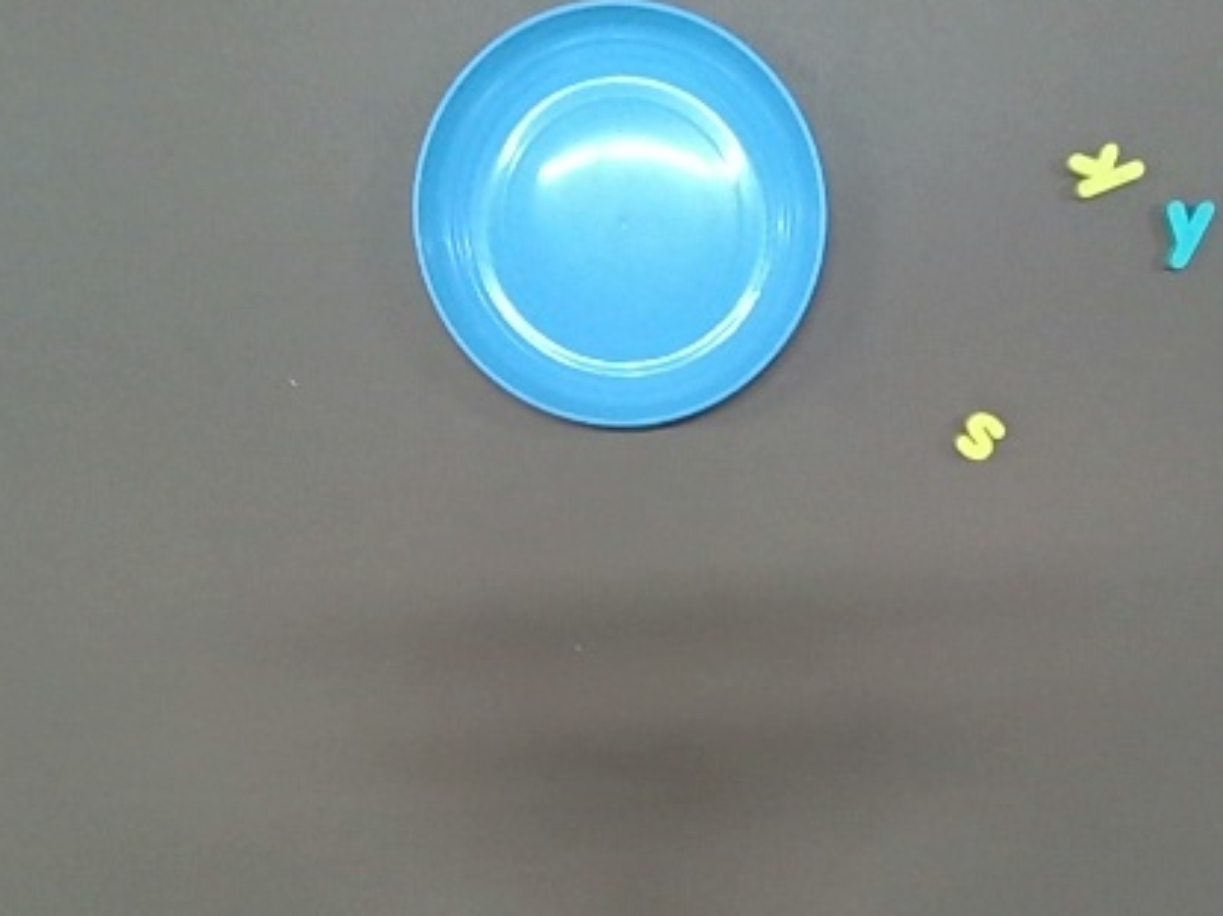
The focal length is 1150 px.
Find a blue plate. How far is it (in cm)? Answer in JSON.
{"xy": [623, 213], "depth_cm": 56.0}
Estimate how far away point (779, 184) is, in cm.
55.2
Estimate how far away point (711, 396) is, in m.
0.565
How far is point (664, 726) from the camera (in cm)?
62.7
